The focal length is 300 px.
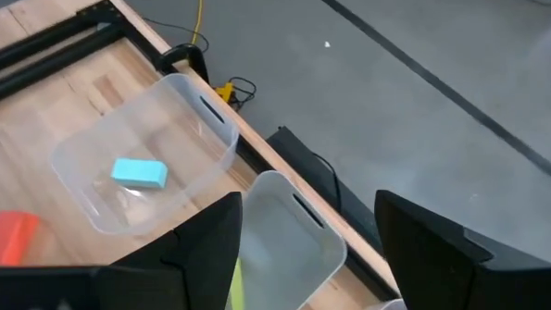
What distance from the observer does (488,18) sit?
198.6 centimetres

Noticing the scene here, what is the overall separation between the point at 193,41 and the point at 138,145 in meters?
1.42

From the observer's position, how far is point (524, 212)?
4.548ft

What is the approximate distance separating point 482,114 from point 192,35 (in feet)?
5.57

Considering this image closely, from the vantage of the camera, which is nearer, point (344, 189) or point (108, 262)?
point (108, 262)

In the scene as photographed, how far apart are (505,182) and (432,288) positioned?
1765mm

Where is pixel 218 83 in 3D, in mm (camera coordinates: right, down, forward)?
(-304, -379, 1597)

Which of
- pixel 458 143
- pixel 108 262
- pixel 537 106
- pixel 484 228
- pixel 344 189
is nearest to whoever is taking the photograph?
pixel 108 262

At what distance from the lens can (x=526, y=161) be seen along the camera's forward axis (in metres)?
1.51

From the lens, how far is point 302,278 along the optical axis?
39.6 cm

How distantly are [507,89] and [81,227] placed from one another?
215.5 centimetres

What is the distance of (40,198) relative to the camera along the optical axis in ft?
1.37

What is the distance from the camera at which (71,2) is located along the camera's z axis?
0.55 m

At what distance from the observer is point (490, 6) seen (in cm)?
204.3

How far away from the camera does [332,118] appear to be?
5.065ft

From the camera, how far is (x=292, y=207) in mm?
416

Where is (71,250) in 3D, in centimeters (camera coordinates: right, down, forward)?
(-26.4, 12.3, 39.3)

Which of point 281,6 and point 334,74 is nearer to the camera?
point 334,74

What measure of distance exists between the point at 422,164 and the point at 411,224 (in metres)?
1.55

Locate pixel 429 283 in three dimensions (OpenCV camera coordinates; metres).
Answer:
(0.038, 0.032, 0.073)

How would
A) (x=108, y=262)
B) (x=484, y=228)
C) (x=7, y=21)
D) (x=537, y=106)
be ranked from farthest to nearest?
(x=537, y=106)
(x=484, y=228)
(x=7, y=21)
(x=108, y=262)

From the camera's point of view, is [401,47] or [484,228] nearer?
[484,228]

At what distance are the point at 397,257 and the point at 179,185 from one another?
0.40 metres
